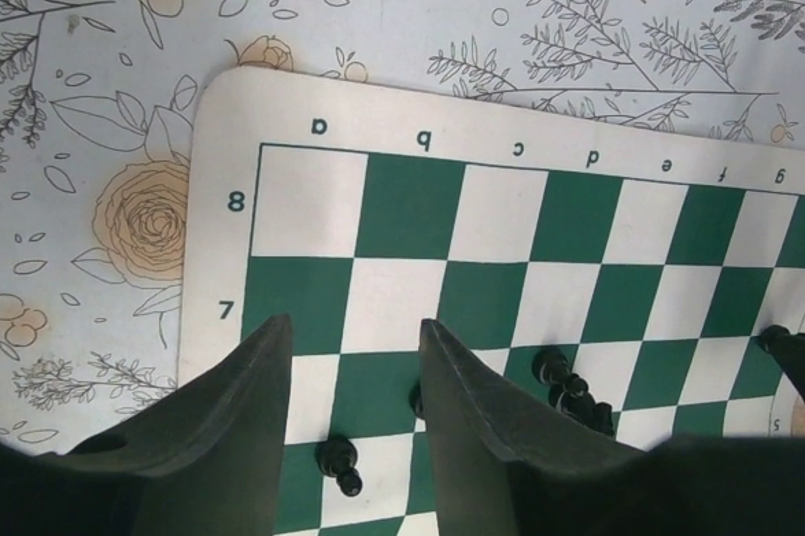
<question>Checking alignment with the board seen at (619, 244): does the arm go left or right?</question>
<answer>Right</answer>
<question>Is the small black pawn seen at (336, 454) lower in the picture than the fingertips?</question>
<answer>Yes</answer>
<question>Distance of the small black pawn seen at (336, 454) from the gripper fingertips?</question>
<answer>9.2 cm</answer>
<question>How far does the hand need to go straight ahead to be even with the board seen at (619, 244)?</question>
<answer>8.1 cm</answer>
